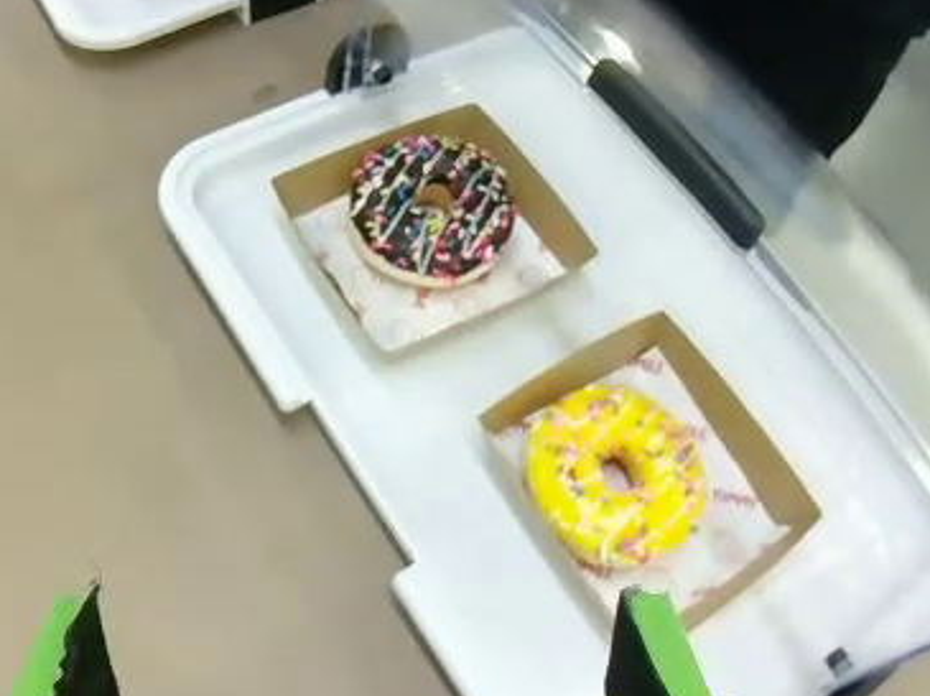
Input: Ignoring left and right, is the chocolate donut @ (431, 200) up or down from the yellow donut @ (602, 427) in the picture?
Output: up
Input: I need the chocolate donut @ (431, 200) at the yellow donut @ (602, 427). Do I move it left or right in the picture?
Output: right
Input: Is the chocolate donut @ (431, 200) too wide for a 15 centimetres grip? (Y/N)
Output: N
